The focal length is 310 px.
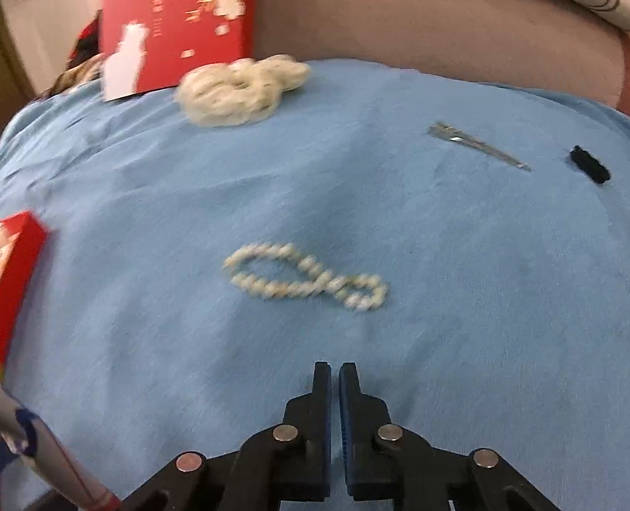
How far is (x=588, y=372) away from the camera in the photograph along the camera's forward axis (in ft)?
0.339

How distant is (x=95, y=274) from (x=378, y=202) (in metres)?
0.184

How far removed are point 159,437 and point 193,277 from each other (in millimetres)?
84

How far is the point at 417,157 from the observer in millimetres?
199

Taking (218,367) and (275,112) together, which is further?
(275,112)

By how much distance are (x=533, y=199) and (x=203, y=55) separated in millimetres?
370

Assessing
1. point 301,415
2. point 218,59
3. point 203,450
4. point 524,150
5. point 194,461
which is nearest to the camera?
point 194,461

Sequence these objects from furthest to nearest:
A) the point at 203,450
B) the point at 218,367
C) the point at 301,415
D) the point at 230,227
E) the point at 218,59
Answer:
the point at 218,59, the point at 230,227, the point at 218,367, the point at 203,450, the point at 301,415

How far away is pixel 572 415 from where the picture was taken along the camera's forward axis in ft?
0.308

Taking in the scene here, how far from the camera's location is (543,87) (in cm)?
29.4

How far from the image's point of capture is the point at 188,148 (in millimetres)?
227

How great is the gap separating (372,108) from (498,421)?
0.804 ft

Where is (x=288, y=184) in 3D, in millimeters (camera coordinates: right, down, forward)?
(-16, -43, 185)

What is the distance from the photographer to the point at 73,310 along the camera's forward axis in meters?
0.151

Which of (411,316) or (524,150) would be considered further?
(524,150)

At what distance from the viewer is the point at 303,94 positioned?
269 mm

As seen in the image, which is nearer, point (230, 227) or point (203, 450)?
point (203, 450)

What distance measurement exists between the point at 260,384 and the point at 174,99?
33.1 centimetres

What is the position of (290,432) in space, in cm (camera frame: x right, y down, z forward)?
(-0.7, 4.7, 7.3)

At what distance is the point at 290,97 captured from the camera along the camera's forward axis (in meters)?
0.267

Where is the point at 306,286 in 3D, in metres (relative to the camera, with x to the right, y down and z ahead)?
(-0.004, 0.015, 0.144)

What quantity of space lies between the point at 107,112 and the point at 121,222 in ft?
0.919

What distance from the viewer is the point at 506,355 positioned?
0.388 feet
